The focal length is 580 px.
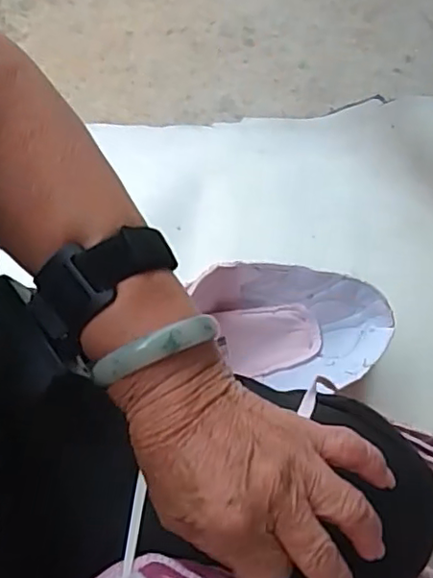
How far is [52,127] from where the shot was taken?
0.298 m

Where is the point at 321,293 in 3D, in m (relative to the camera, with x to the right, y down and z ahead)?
(0.115, 0.003, 0.613)

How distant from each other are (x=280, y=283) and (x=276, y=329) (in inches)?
2.03

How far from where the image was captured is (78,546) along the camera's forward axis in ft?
1.218

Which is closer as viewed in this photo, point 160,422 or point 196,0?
point 160,422

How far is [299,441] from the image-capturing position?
280mm

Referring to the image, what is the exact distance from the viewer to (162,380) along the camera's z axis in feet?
0.923

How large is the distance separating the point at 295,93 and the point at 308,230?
33.6 centimetres

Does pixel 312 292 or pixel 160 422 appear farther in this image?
pixel 312 292

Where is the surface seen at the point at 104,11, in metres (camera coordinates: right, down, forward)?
(-0.250, -0.645, 1.356)

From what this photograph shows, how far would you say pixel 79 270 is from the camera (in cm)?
28.7

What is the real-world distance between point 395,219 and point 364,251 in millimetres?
75

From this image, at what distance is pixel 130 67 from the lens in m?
1.230

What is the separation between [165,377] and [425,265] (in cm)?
71.8

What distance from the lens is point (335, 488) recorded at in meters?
0.272

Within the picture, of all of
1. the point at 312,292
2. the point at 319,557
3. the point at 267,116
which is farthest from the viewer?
the point at 267,116

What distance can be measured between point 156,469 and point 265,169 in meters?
0.848

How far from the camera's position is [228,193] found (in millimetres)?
1057

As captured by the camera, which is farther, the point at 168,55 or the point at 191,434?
the point at 168,55

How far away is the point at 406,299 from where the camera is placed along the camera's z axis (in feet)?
2.943

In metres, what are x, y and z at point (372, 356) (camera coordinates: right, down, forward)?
(0.169, 0.071, 0.604)

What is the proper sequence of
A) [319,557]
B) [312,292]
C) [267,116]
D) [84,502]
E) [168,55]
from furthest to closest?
[168,55] → [267,116] → [312,292] → [84,502] → [319,557]

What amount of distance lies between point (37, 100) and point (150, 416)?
0.540 ft
